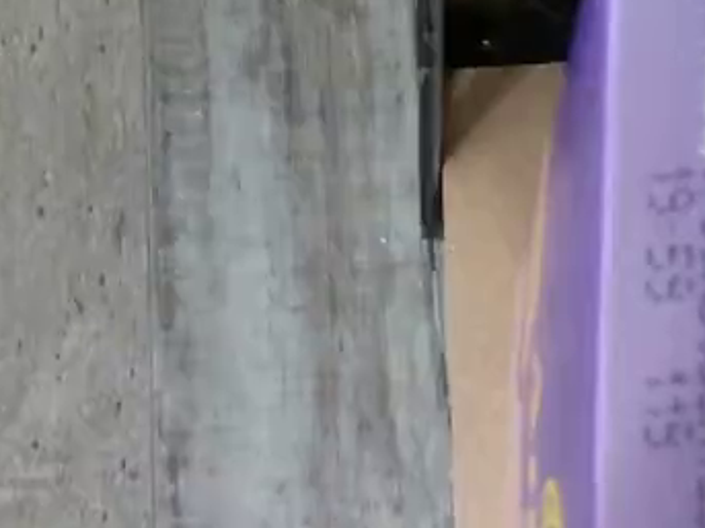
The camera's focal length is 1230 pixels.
Prompt: Distance from point (494, 358) to point (260, 58)?
1: 85 millimeters
2: 142 millimeters
Response: 2

Prompt: Distance from point (81, 64) to point (140, 282)?
1: 34 millimeters
2: 149 millimeters
3: 71 millimeters
Response: 3

Prompt: Distance from point (329, 500) to point (502, 54)?
1: 683 millimeters
2: 146 millimeters
3: 315 millimeters
Response: 2

Prompt: How far does the camera sit from point (329, 500)?
1: 201 millimeters
2: 374 millimeters
3: 694 millimeters
4: 1289 millimeters
Response: 2

Prompt: Okay, how far behind point (502, 54) does point (181, 89) sit?
1: 51 millimeters
2: 31 millimeters
3: 82 millimeters
Response: 3

Prompt: How far is point (494, 358) from me, looking through this camera?
1: 99 millimeters
2: 531 millimeters
3: 303 millimeters
4: 173 millimeters
Response: 3

